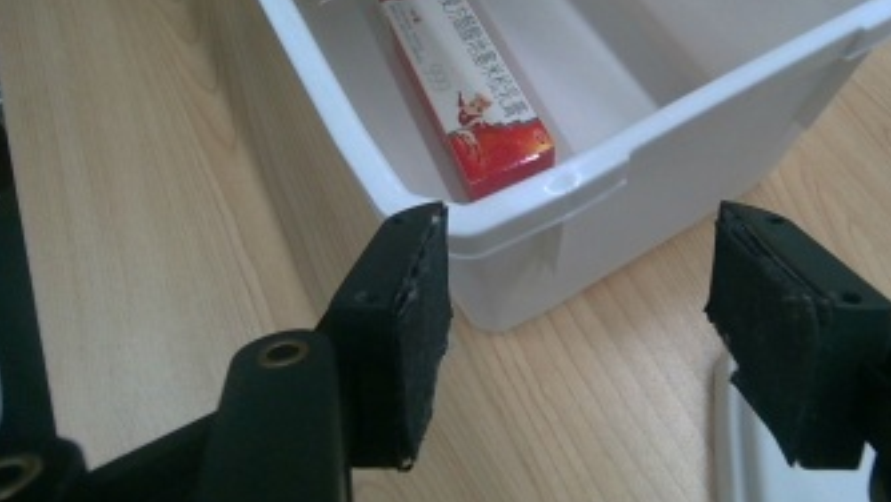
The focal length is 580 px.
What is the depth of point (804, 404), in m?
0.07
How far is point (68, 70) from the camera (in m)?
0.31
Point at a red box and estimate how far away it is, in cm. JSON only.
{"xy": [484, 116], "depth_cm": 25.7}
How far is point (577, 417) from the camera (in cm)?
22.7
